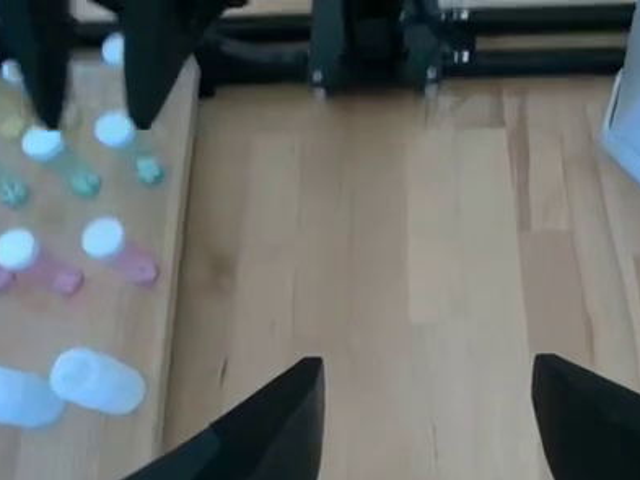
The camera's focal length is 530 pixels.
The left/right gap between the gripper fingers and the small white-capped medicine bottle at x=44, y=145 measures 25.9 cm left.
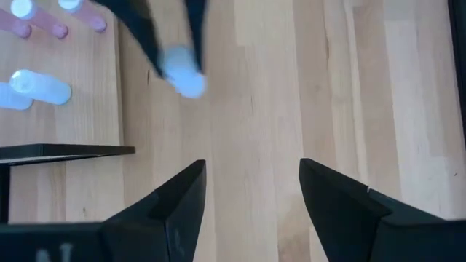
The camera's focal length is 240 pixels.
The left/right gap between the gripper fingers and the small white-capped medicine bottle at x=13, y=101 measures 30.5 cm left.
